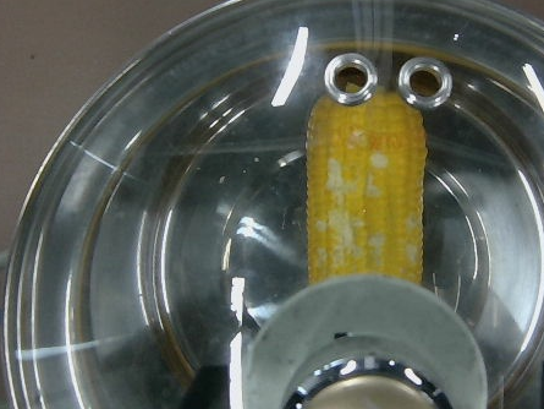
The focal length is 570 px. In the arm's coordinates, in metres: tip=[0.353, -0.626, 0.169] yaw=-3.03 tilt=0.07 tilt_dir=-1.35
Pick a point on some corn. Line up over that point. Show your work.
Corn: at (366, 150)
Spot straight below the gripper: (381, 380)
Gap right in the picture ~ -0.001 m
Gap up in the picture ~ 0.064 m
Picture right, in the arm's axes = (cos(yaw), sin(yaw)) = (cos(-3.03), sin(-3.03)) = (-0.994, -0.111)
Picture up, in the arm's axes = (-sin(yaw), cos(yaw)) = (0.111, -0.994)
Move = gap right * picture right + gap up * picture up = -0.001 * (-0.994, -0.111) + 0.064 * (0.111, -0.994) = (0.008, -0.064) m
Target = tip + move = (0.353, -0.626) + (0.008, -0.064) = (0.361, -0.690) m
Length of the move = sqrt(0.008**2 + (-0.064)**2) = 0.064 m
Lined up already (within 0.02 m)? 0.064 >= 0.02, so no
